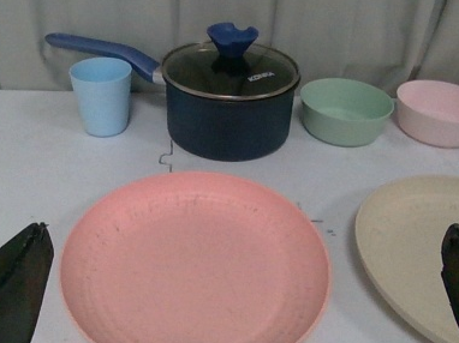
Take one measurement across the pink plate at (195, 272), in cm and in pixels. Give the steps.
Physical size ≈ 22.1 cm
Edges: (60, 277), (329, 277)
Size in the image = 329 − 60 = 269 px
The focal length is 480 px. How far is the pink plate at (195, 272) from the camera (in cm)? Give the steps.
Distance = focal length × physical size ÷ size in the image = 480 × 22.1 ÷ 269 = 39.4 cm
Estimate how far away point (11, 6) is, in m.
0.616
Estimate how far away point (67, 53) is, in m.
0.668
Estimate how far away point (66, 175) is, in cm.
55.2
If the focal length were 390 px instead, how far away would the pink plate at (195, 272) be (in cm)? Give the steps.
Distance = focal length × physical size ÷ size in the image = 390 × 22.1 ÷ 269 = 32.0 cm
